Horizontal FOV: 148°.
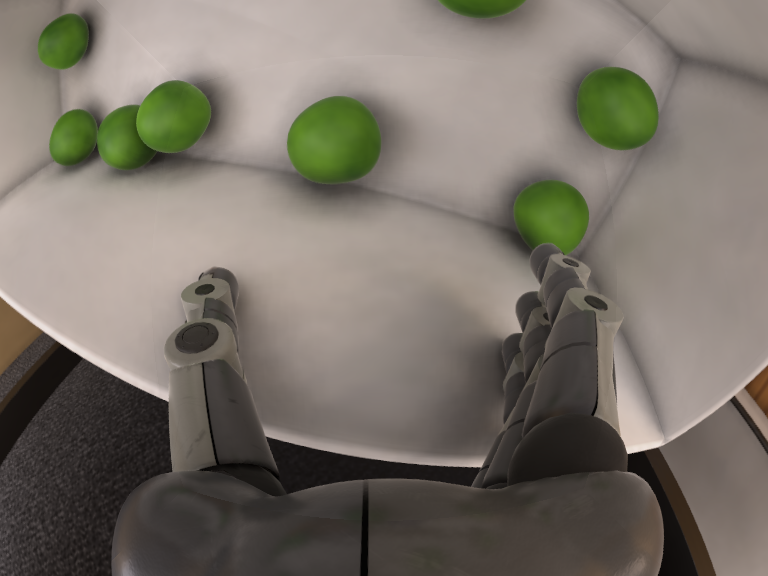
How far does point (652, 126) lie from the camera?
0.157m

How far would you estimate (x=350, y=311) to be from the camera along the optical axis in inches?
7.11

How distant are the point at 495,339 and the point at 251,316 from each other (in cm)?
15.8

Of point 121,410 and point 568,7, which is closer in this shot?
point 568,7

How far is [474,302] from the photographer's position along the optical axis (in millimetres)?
216

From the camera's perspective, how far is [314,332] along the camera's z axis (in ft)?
0.533

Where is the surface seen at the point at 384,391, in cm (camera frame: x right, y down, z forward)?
(0.0, 5.3, 14.6)

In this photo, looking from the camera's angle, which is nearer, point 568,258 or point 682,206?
point 568,258

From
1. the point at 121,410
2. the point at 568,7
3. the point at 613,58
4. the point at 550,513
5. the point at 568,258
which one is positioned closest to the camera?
the point at 550,513

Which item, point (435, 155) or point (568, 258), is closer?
point (568, 258)

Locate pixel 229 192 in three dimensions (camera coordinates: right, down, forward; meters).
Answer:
(-0.148, -0.092, 0.248)

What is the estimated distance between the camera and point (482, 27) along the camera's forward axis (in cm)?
18.8

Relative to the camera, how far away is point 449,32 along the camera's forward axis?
19.6 centimetres

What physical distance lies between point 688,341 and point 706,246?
0.283 feet

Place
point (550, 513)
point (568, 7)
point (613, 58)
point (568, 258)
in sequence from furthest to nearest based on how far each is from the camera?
1. point (613, 58)
2. point (568, 7)
3. point (568, 258)
4. point (550, 513)

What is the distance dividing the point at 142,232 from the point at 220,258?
0.279 feet

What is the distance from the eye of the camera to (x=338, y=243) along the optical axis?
227 millimetres

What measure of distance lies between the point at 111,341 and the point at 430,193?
0.316 metres

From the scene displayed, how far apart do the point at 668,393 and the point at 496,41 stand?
0.357 metres

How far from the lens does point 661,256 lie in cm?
20.3

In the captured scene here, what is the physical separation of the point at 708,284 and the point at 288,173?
0.433m

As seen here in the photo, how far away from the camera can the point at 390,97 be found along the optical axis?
0.809 ft

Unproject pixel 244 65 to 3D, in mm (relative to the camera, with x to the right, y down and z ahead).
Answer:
(-144, -230, 222)
